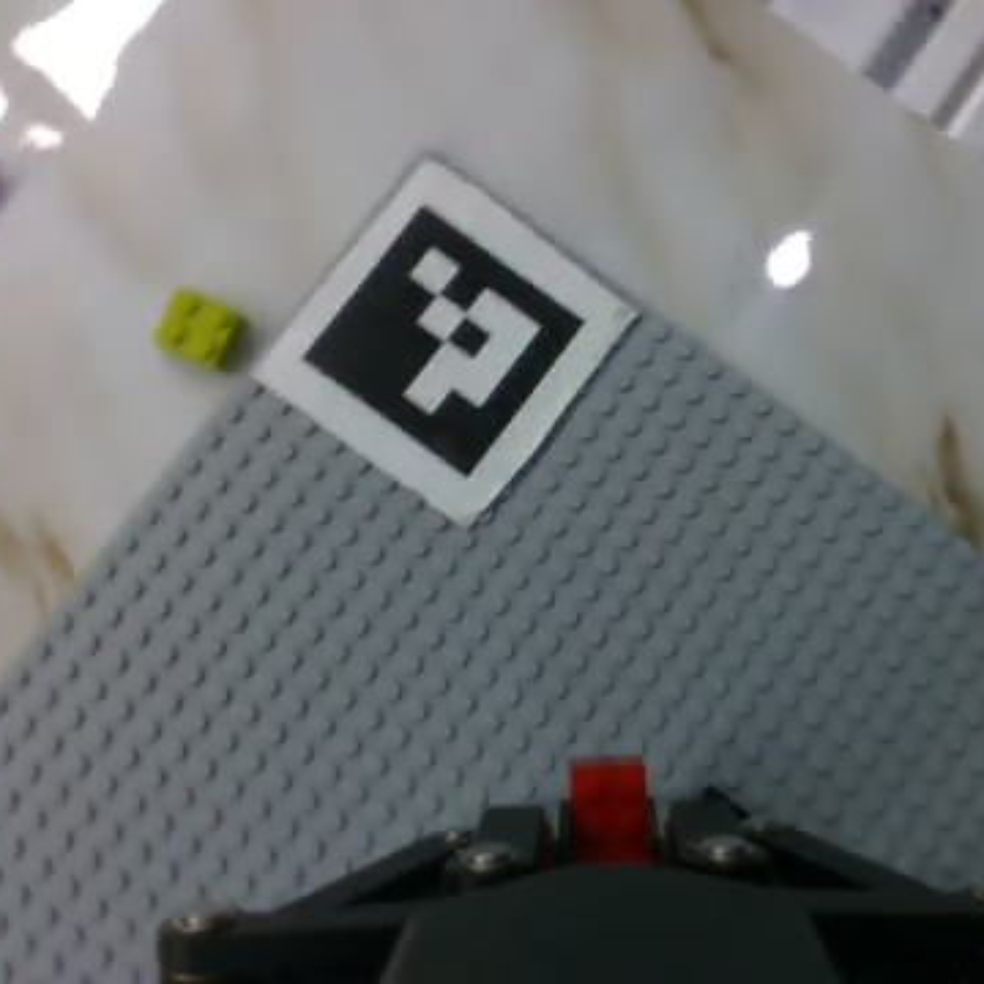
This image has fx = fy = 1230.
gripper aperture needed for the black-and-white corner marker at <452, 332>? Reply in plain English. Close to 0.066 m.
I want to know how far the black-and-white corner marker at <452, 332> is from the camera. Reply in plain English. Its depth is about 0.306 m.
